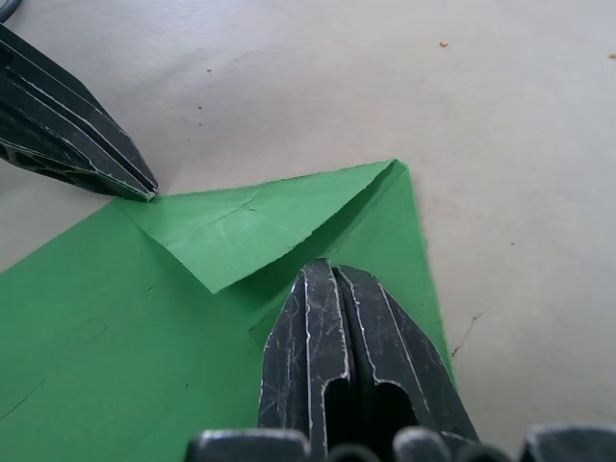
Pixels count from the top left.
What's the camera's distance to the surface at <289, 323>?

7.0 centimeters.

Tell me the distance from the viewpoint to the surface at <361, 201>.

12.6 centimeters.

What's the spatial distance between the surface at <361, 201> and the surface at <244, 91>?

8.6 centimeters.

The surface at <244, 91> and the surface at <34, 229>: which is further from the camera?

The surface at <244, 91>.

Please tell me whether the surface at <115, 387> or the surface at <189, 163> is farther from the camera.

The surface at <189, 163>.

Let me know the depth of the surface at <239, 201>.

13.2 centimeters.

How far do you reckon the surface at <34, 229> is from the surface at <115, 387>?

7.9 centimeters.

